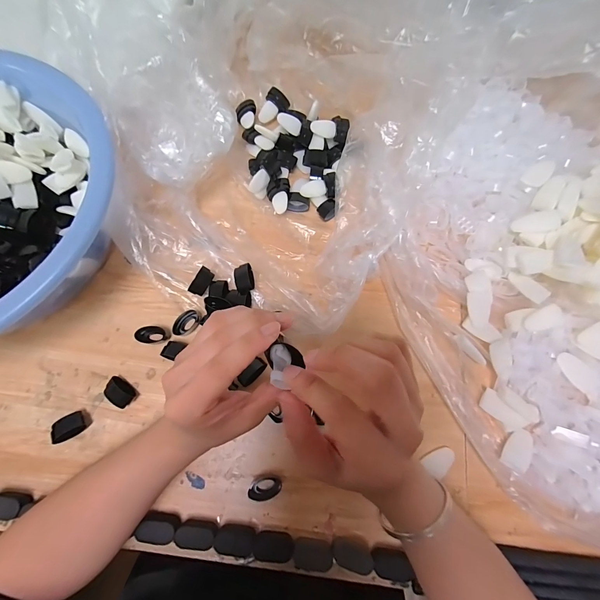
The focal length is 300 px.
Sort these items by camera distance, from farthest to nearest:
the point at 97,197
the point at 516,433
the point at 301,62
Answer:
the point at 301,62, the point at 516,433, the point at 97,197

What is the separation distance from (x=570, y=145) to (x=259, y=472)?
1.825 feet

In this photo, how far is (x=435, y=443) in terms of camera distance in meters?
0.330

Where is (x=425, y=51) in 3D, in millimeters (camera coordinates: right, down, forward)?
(140, -277, 338)

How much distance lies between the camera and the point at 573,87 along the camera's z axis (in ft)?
1.409

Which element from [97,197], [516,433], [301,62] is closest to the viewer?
[97,197]

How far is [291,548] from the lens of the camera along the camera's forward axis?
288 mm

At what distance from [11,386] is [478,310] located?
1.753 ft

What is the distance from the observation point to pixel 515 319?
34.6 cm

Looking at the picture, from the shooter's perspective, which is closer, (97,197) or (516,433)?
(97,197)

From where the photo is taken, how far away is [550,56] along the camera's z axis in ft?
1.141

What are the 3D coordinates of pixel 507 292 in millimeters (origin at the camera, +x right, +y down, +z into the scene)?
(249, -9, 364)

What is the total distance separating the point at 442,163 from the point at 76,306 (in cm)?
48.8

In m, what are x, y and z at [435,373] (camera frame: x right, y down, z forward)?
(0.150, 0.081, 0.335)

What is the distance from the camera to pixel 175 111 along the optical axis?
0.353m

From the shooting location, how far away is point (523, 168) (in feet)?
1.212

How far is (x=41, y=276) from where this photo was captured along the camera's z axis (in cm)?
26.1

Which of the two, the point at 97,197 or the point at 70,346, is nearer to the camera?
the point at 97,197

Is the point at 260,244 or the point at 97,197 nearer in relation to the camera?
the point at 97,197

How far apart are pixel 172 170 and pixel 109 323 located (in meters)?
0.195

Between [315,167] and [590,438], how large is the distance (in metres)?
0.441

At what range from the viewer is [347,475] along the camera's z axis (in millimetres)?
182

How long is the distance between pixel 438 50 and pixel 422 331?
0.314 meters
